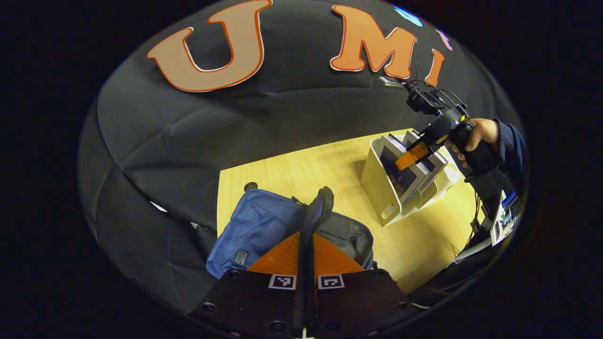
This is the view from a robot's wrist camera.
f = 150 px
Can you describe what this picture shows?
A fisheye view shows a gripper near a bag on a pale wooden table, with a person's hand holding another gripper over a pale upright holder and large orange letters on a dark backdrop.
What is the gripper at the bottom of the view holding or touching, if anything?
Apparently the dark strap or handle of the bag
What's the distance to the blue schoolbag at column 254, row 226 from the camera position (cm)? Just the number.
35.0
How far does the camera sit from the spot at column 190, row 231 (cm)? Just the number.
58.2
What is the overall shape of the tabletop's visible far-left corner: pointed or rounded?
Pointed
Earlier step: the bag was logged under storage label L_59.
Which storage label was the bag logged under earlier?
The bag was logged under storage label L_59.
